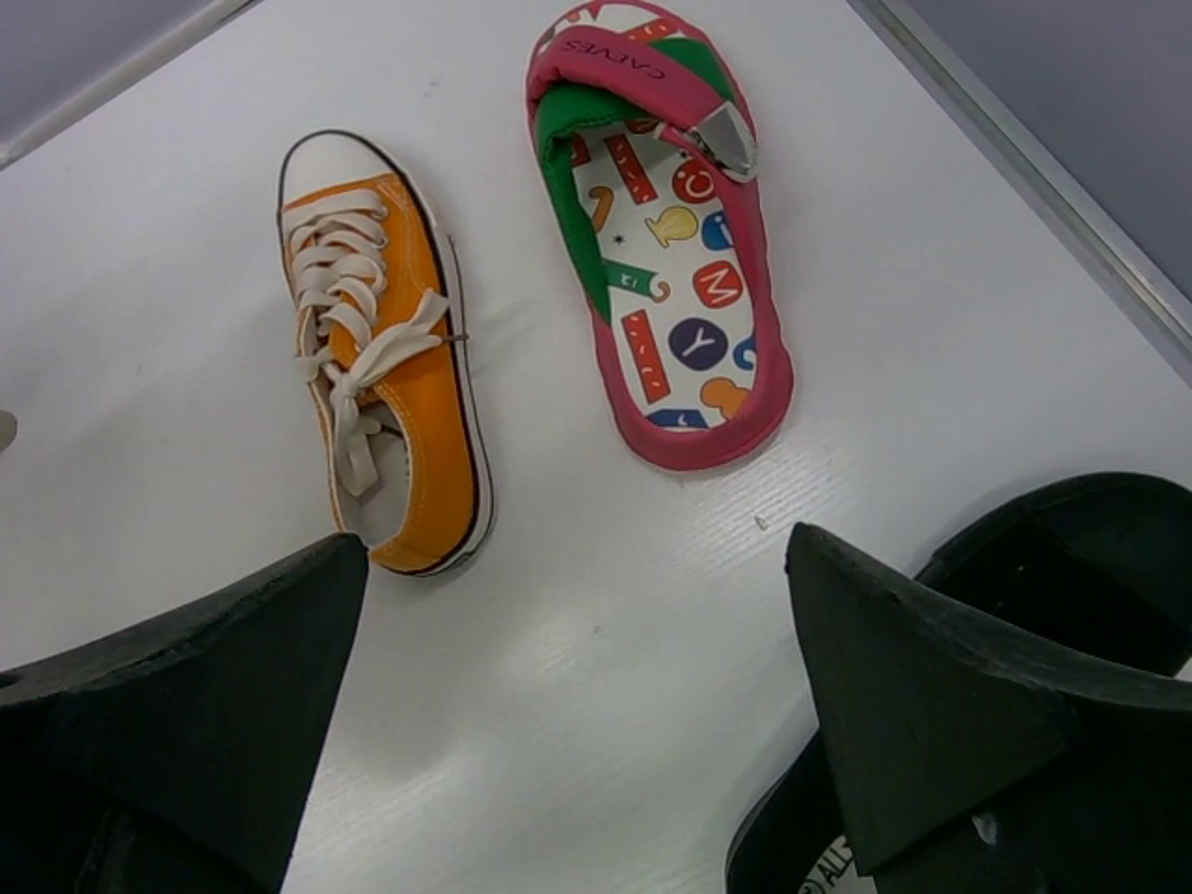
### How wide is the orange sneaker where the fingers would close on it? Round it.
3 in.

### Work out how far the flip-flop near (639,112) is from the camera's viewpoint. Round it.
12 in.

